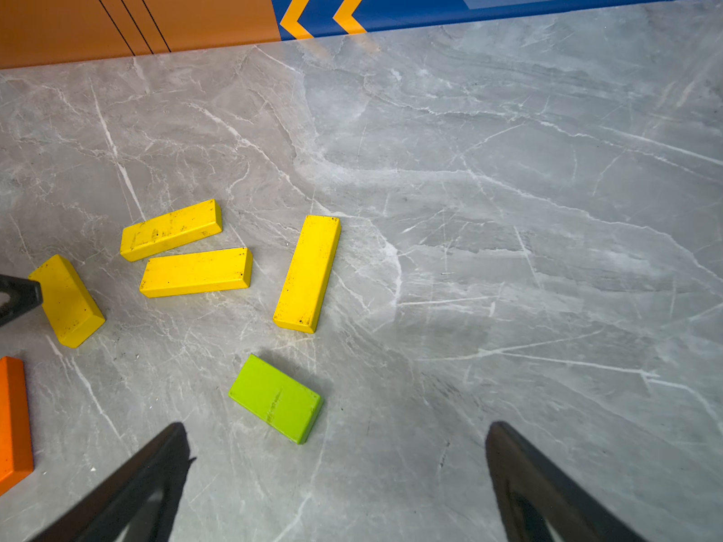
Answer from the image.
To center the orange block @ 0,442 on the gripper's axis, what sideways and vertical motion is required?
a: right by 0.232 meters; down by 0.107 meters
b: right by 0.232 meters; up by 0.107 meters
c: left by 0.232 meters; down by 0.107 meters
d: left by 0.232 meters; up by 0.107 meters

c

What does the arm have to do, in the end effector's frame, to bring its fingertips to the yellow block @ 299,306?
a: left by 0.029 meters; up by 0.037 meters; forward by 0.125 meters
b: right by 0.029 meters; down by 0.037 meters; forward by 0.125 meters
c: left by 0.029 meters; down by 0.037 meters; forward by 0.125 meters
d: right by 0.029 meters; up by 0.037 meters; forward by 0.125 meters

c

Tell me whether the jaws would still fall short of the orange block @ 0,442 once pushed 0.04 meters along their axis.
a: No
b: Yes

b

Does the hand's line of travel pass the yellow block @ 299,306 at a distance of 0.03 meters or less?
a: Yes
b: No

b

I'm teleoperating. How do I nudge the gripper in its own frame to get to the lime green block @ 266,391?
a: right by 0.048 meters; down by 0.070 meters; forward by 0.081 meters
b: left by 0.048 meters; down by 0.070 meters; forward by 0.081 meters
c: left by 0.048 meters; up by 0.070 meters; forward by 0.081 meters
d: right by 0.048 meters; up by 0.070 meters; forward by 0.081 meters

b

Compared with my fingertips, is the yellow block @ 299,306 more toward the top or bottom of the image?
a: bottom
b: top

b

